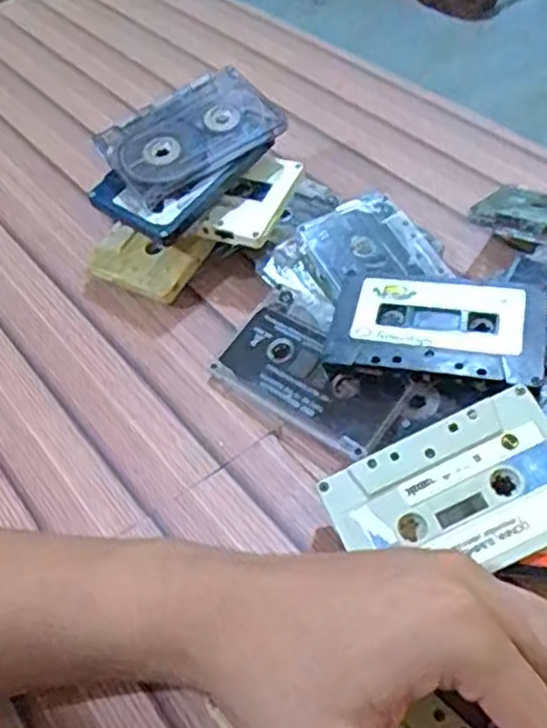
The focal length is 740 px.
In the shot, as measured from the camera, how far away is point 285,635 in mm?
237

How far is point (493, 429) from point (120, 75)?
2.365ft

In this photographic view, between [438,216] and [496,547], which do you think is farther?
[438,216]

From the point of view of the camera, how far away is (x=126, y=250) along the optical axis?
0.442m

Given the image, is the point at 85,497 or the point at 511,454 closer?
the point at 511,454

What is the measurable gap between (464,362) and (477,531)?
0.253ft

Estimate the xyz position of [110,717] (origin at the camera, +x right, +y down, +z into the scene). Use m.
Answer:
(-0.062, 0.135, 0.284)

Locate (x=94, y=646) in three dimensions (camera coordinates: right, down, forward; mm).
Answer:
(-59, 93, 245)

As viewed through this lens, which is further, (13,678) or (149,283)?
(149,283)

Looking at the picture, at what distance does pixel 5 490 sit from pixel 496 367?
0.782 feet

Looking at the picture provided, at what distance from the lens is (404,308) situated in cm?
36.9

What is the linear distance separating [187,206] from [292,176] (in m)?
0.066

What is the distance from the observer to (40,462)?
36.7cm

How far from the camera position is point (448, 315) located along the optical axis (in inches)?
14.23

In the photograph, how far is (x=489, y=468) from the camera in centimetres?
31.3

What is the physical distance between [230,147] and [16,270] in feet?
0.504

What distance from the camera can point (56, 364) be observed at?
1.335 feet

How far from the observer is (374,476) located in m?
0.319

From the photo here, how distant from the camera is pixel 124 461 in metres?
0.362

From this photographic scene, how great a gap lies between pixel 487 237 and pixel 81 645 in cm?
33.7

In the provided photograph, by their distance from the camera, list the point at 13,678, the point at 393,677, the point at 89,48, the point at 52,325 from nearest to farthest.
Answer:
the point at 393,677 < the point at 13,678 < the point at 52,325 < the point at 89,48

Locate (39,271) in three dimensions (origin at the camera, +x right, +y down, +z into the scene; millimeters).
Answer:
(-144, -57, 453)

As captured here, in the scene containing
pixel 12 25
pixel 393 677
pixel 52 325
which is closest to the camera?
pixel 393 677
